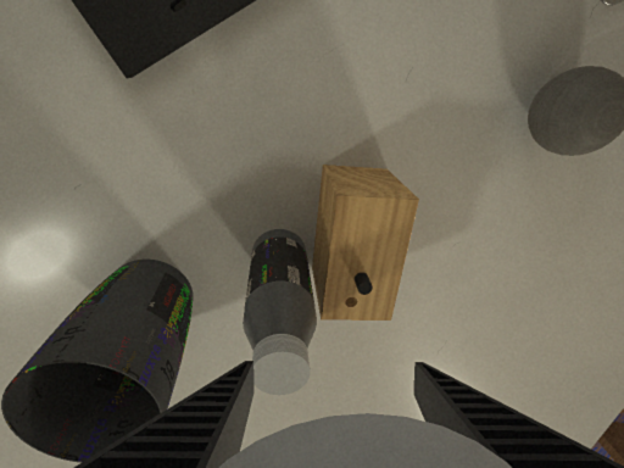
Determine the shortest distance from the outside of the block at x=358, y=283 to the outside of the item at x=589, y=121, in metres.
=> 0.098 m
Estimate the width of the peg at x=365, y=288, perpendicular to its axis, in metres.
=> 0.009 m
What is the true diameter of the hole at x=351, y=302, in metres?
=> 0.008 m
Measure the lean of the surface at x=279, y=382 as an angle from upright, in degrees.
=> 90°
